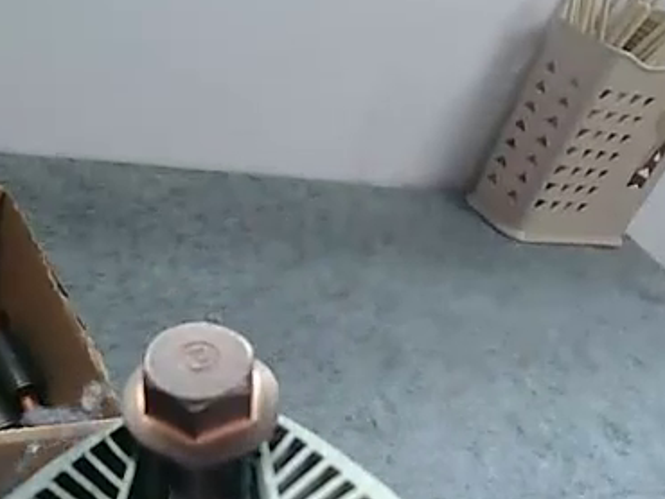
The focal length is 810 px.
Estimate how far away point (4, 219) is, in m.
0.36
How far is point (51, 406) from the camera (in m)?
0.32
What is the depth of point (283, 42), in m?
0.52
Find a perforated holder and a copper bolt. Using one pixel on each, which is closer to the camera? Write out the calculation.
Perforated holder: pixel (595, 119), depth ≈ 59.0 cm
Copper bolt: pixel (202, 388), depth ≈ 10.7 cm
Depths: 10.7 < 59.0
Closer to the camera: copper bolt
